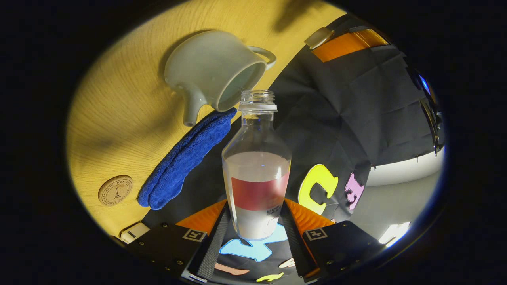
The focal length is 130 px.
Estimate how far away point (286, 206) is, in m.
0.109
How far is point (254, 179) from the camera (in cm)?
8.2
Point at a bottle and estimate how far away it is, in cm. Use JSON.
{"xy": [256, 153], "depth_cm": 8.6}
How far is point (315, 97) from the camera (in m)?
0.587
